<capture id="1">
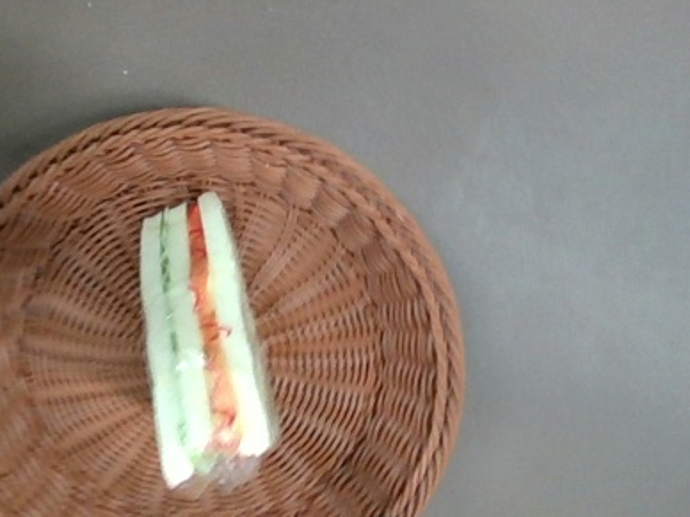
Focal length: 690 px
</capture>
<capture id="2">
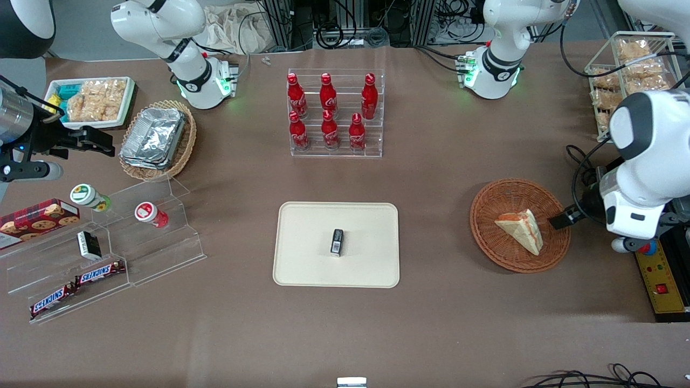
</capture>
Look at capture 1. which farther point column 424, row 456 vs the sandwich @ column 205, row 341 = point column 424, row 456
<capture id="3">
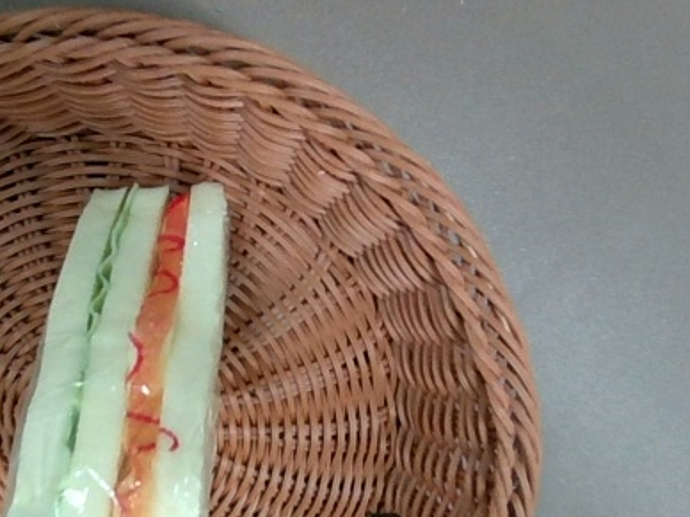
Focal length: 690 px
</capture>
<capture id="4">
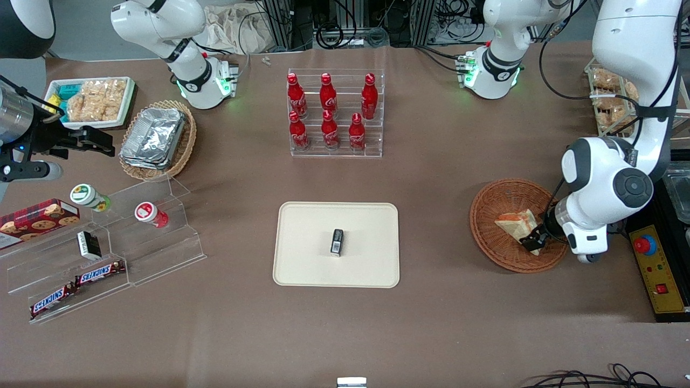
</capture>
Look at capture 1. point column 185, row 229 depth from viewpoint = 36.2 cm
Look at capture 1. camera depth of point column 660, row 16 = 41.5 cm
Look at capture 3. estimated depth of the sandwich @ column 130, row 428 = 17.3 cm
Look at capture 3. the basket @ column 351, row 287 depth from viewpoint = 25.5 cm
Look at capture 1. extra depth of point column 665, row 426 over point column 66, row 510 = 6.6 cm
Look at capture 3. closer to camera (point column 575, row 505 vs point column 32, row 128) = point column 32, row 128
